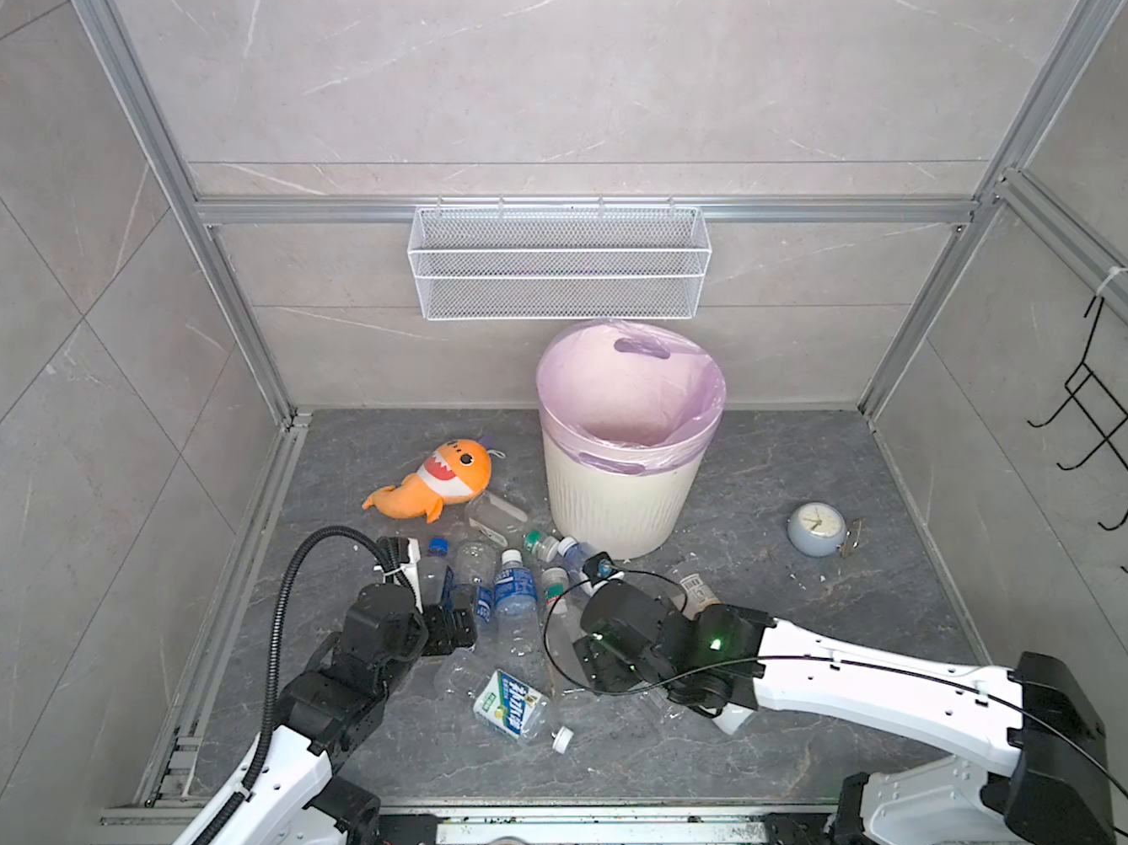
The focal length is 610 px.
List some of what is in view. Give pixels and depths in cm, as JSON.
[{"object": "orange shark plush toy", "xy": [456, 470], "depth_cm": 102.1}, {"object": "pink plastic bin liner", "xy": [626, 396], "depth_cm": 101.4}, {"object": "cream ribbed trash bin", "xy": [622, 513], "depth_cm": 88.8}]
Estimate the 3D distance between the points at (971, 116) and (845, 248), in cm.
22.5
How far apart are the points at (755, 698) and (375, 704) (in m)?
0.347
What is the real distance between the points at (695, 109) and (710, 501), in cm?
61.3
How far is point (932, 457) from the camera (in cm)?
109.7
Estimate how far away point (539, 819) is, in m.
0.786
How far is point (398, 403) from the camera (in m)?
1.260
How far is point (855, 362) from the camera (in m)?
1.184
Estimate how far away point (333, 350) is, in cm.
115.0
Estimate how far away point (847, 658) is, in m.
0.490
